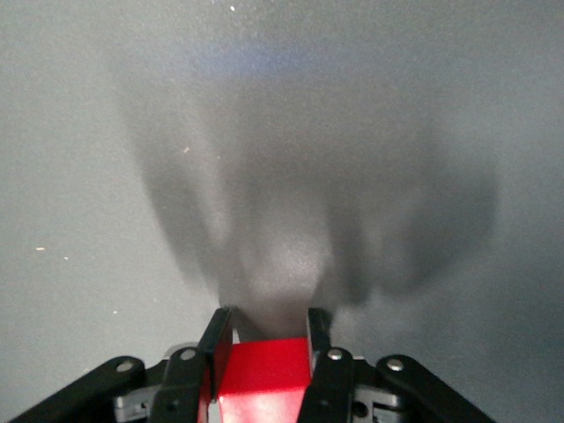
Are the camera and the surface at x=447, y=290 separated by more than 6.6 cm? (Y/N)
Y
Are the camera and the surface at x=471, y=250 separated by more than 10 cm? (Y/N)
Y
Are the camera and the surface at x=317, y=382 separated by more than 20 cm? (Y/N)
N
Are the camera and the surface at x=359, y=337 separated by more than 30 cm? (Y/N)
N
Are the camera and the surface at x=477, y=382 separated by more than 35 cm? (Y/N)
N
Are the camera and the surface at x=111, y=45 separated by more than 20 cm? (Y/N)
N
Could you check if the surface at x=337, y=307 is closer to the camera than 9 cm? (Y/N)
N
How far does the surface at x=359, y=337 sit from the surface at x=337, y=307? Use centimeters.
~1.9 cm
